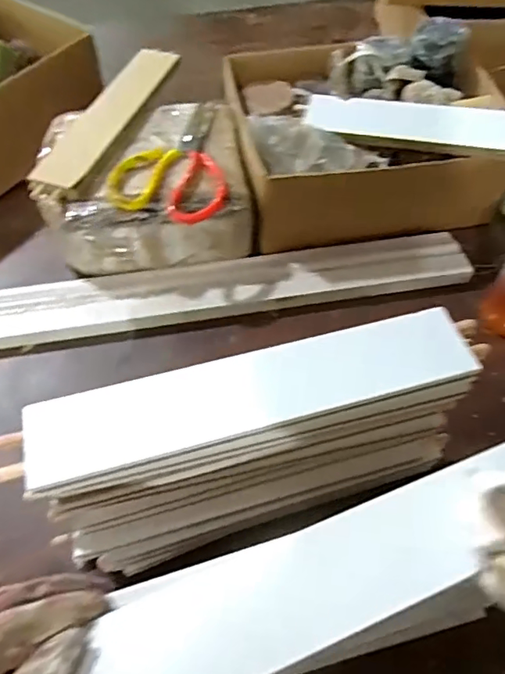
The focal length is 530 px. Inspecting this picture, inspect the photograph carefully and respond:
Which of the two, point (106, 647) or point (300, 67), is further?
point (300, 67)

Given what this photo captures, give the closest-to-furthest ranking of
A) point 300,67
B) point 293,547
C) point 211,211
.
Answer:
point 293,547, point 211,211, point 300,67

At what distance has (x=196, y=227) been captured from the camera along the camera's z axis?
0.582 meters

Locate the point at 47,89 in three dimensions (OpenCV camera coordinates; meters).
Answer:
(-0.262, -0.316, 0.673)

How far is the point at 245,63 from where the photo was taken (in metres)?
0.676

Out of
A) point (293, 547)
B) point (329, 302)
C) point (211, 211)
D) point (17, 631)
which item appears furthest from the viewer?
point (329, 302)

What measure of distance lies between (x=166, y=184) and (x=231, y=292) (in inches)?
5.31

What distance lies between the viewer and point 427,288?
0.622 metres

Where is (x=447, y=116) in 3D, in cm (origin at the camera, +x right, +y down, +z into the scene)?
(20.7, -23.4, 55.9)

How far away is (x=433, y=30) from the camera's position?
656 mm

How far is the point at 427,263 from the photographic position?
0.621 m

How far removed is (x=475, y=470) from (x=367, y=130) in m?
0.432

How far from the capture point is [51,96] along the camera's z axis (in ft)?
2.240

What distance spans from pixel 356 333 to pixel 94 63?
575mm

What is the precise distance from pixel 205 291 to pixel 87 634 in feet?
1.294

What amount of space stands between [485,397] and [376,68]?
1.375ft

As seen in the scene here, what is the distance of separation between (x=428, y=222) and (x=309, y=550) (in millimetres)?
510

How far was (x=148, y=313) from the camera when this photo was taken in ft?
1.911

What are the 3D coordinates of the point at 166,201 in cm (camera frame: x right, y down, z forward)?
(-9.0, -14.1, 54.8)

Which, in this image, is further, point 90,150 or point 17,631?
point 90,150

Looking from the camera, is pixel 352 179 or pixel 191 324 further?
pixel 352 179

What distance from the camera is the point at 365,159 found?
59.8cm

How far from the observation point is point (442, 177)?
0.646 meters
